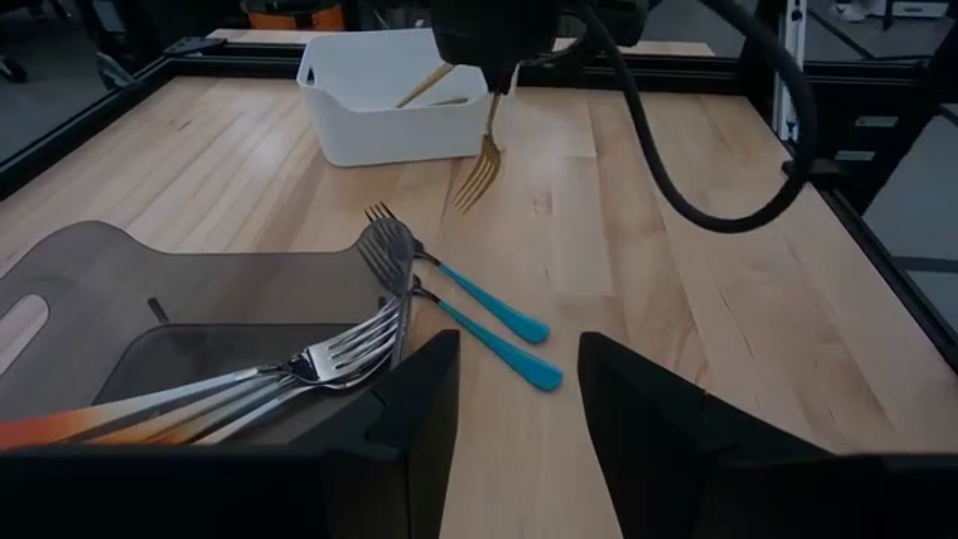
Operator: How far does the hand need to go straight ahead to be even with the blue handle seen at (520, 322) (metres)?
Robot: 0.189 metres
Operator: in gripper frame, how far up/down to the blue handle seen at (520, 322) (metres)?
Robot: down by 0.081 metres
